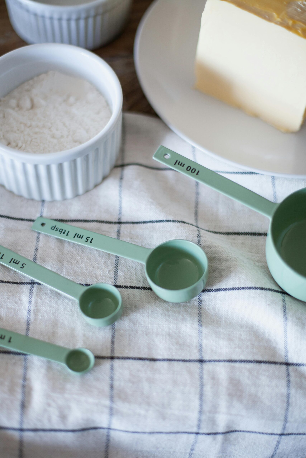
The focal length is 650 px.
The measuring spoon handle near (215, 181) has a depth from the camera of 42.7 cm.
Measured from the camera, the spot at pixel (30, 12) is 50.2 cm away.
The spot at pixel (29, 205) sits 46.5 cm from the camera.
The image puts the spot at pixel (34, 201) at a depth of 46.7 cm.
